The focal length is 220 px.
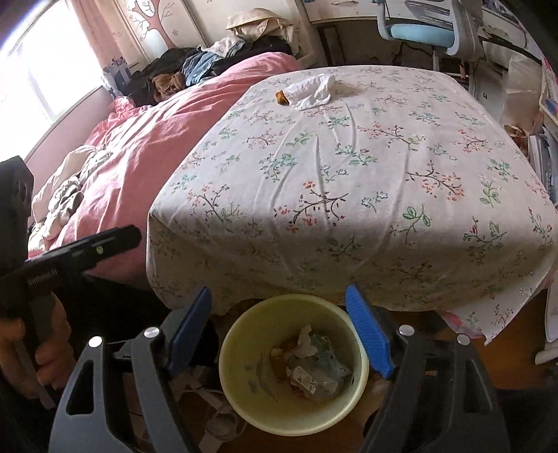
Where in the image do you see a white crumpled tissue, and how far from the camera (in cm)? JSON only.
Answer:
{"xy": [312, 91], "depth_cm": 30.1}

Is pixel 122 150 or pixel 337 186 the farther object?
pixel 122 150

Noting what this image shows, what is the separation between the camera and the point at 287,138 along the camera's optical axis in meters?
0.25

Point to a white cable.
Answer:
(216, 418)

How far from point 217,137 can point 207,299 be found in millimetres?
291

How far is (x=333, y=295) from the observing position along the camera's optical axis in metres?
0.28

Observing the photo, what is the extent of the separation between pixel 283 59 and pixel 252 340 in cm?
81.9

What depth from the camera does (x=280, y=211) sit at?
0.583ft

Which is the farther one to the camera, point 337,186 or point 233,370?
point 233,370

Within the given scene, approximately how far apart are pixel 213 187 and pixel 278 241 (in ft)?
0.31

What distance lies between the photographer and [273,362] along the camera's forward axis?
0.42 metres

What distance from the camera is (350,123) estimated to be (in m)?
0.23

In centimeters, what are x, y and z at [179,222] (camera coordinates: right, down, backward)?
(-12.1, -1.4, -24.2)

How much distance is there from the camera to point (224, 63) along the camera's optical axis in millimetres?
667

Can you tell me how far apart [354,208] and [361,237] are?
0.89 inches

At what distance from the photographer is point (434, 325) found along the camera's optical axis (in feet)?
1.16

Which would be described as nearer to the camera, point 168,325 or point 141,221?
point 168,325

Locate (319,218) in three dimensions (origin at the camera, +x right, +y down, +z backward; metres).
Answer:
(0.031, -0.012, -0.164)

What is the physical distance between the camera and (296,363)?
40.7cm
